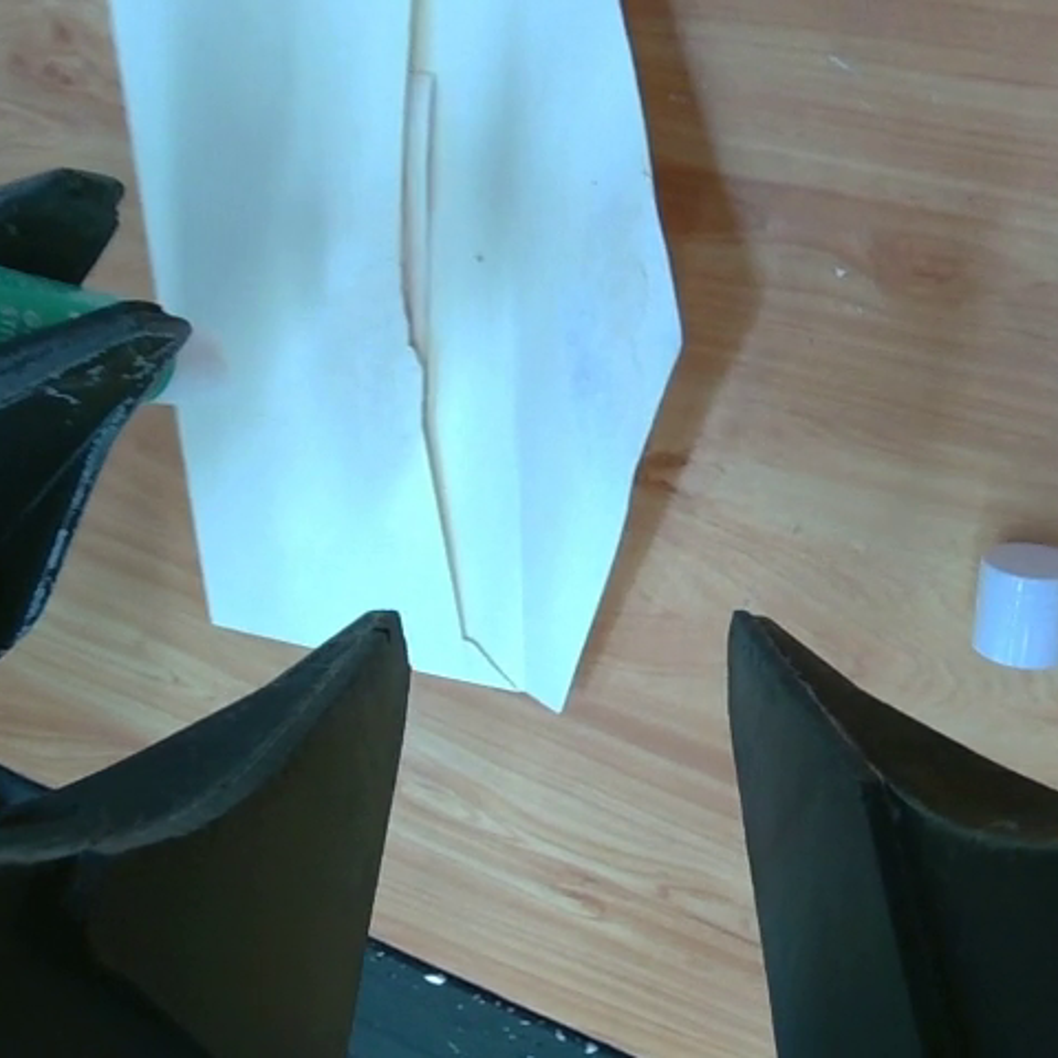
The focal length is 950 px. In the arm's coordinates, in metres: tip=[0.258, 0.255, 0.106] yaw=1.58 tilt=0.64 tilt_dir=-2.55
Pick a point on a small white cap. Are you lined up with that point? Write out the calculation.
Small white cap: at (1026, 574)
Going straight down, the gripper lands at: (688, 473)
Offset right in the image ≈ 0.075 m
Offset up in the image ≈ -0.010 m
Image right, in the arm's axes = (cos(yaw), sin(yaw)) = (cos(1.58), sin(1.58)) = (-0.009, 1.000)
Image up, in the arm's axes = (-sin(yaw), cos(yaw)) = (-1.000, -0.009)
Move = offset right · image right + offset up · image up = 0.075 · (-0.009, 1.000) + (-0.010) · (-1.000, -0.009) = (0.009, 0.075) m
New position = tip + move = (0.258, 0.255) + (0.009, 0.075) = (0.267, 0.330) m
Length of the move = √(0.009² + 0.075²) = 0.076 m
Lined up (within 0.02 m)? 0.076 ≥ 0.02, so no
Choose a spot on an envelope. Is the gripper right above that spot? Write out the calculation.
Envelope: at (397, 170)
Going straight down, the gripper lands at: (688, 473)
Offset right in the image ≈ -0.073 m
Offset up in the image ≈ 0.070 m
Image right, in the arm's axes = (cos(yaw), sin(yaw)) = (cos(1.58), sin(1.58)) = (-0.009, 1.000)
Image up, in the arm's axes = (-sin(yaw), cos(yaw)) = (-1.000, -0.009)
Move = offset right · image right + offset up · image up = -0.073 · (-0.009, 1.000) + 0.070 · (-1.000, -0.009) = (-0.069, -0.074) m
New position = tip + move = (0.258, 0.255) + (-0.069, -0.074) = (0.189, 0.181) m
Length of the move = √((-0.069)² + (-0.074)²) = 0.101 m
Lined up (within 0.02 m)? 0.101 ≥ 0.02, so no
